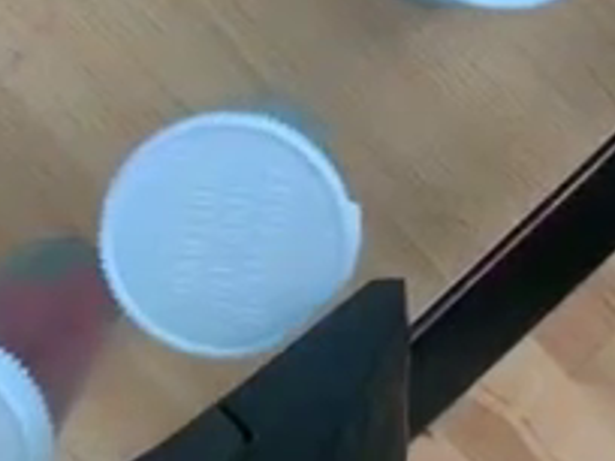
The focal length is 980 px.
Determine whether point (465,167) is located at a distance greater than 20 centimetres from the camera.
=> No
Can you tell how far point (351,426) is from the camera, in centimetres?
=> 7.6 centimetres
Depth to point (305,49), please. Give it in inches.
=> 6.4 inches
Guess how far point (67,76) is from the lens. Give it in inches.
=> 6.4 inches
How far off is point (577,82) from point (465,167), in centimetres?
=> 2.4 centimetres
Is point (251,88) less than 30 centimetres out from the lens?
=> Yes
